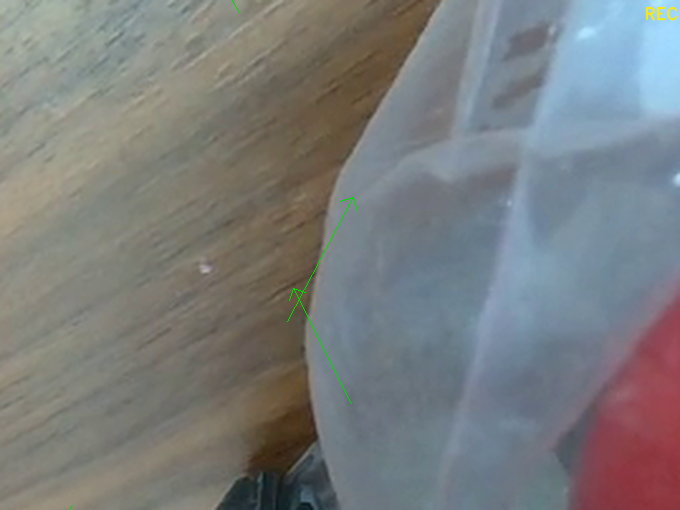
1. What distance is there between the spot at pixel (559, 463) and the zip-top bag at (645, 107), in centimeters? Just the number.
4.5
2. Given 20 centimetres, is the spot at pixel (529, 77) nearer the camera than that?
Yes.
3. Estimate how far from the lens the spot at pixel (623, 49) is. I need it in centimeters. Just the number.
11.3
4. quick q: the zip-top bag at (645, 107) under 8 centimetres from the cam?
No.
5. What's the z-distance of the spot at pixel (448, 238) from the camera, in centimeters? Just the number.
12.4
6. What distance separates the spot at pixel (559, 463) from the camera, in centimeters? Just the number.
12.3
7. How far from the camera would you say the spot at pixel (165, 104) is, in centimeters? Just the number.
12.2
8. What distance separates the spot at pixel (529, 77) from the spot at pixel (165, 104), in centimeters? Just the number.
4.4
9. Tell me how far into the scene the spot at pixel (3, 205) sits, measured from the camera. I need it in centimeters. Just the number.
12.9
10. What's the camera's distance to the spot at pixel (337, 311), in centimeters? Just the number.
13.1
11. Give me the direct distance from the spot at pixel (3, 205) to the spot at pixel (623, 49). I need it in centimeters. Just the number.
7.9
